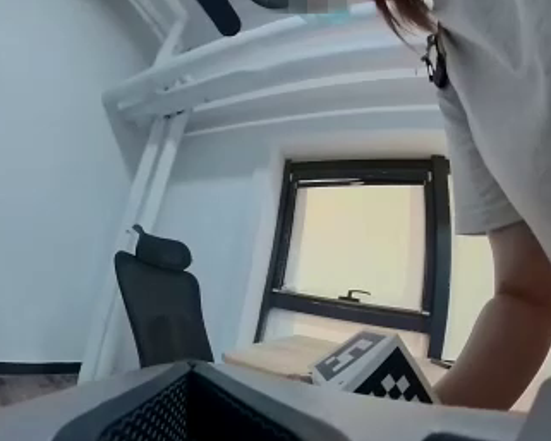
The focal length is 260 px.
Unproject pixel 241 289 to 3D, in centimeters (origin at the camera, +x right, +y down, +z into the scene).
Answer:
(-15.7, 33.3, 124.1)

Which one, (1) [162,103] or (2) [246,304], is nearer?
(2) [246,304]

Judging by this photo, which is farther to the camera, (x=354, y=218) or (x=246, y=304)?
(x=354, y=218)

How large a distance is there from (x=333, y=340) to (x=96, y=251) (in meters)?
1.543

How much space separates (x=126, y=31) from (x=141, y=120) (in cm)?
76.7

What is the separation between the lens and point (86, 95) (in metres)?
1.314

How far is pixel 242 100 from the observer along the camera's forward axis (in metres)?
1.530

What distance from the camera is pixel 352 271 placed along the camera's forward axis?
1.461m

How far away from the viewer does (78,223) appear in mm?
1301

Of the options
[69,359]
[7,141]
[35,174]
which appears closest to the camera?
[7,141]

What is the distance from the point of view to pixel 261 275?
1.399 metres

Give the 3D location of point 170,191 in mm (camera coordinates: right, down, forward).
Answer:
(-684, -205, 1638)

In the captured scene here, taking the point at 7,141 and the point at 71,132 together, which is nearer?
the point at 7,141

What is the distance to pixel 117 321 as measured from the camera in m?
1.236

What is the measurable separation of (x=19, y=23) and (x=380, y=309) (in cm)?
251.1

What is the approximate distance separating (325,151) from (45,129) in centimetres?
164.6

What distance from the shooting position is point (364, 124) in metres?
1.372

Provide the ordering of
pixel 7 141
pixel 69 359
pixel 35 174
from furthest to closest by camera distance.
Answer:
pixel 69 359
pixel 35 174
pixel 7 141

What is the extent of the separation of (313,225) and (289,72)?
849 mm

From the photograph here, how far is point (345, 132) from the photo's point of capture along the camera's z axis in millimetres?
1392

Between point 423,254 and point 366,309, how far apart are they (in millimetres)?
412

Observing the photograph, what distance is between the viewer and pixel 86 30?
1.239m

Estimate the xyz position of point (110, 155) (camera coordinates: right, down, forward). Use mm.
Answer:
(-1097, -479, 1529)
